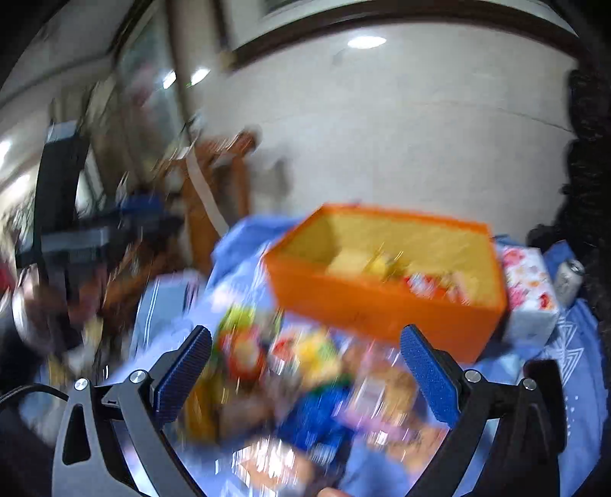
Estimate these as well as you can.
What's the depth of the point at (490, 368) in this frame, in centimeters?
Roughly 22.6 cm

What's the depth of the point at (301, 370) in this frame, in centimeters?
Roughly 25.6 cm

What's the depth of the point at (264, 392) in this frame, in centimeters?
Roughly 24.4 cm

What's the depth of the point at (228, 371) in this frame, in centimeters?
Roughly 27.8 cm

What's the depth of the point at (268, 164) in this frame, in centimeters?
Roughly 69.0 cm

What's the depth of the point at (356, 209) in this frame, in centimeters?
Roughly 45.6 cm

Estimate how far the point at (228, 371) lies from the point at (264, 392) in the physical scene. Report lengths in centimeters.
Roughly 6.4 cm

